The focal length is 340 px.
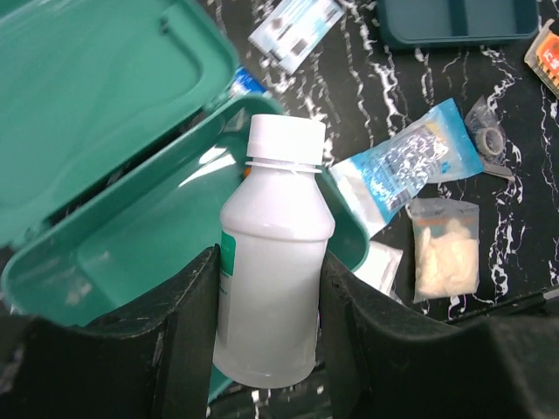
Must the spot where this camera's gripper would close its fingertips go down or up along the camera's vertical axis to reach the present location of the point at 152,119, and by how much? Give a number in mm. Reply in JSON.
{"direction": "up", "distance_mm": 85}

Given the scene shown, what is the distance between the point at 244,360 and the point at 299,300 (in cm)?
3.0

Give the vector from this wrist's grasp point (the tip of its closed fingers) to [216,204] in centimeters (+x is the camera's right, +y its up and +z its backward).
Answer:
(-5.7, 2.6, -20.6)

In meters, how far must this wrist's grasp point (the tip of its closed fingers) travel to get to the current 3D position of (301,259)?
0.03

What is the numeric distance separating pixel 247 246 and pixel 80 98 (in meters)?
0.21

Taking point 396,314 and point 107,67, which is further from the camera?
point 107,67

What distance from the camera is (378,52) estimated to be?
40.0 centimetres

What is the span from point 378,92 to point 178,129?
0.851 ft

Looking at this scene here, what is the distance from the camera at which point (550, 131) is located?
18.44 inches

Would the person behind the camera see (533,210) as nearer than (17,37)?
No

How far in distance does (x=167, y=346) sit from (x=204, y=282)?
0.04 meters

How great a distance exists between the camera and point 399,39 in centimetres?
37.7

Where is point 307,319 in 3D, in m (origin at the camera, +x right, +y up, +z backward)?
(0.012, -0.039, -0.125)

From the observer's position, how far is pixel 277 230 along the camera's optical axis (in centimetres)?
11.4

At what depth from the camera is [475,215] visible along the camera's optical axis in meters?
0.43

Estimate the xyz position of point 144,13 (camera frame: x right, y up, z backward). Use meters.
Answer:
(-0.099, 0.152, -0.260)

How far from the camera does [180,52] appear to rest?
0.26 m

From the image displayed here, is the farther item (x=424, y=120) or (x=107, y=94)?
(x=424, y=120)

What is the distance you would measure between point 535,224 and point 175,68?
49.9cm

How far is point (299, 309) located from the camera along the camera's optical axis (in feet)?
0.40

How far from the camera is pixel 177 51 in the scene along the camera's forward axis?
0.26 metres

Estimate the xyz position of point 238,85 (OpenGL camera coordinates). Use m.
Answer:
(-0.033, 0.122, -0.330)

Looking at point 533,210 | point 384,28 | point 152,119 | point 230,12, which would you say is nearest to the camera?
point 152,119

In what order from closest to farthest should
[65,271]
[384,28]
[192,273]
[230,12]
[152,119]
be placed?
1. [192,273]
2. [152,119]
3. [65,271]
4. [230,12]
5. [384,28]

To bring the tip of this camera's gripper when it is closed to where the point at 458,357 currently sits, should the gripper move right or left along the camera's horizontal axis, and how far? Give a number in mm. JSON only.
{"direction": "right", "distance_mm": 24}

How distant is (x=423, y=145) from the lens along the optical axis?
387mm

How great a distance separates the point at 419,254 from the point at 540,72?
11.88 inches
